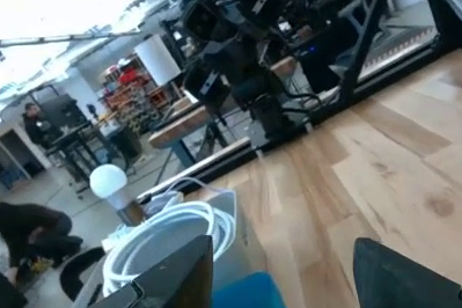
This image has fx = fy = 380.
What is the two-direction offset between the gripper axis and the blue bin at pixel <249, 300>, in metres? left: 0.015 m, then down: 0.132 m
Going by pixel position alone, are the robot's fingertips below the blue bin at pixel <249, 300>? no
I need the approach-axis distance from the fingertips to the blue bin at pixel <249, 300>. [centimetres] 16.5 cm
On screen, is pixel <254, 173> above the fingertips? yes
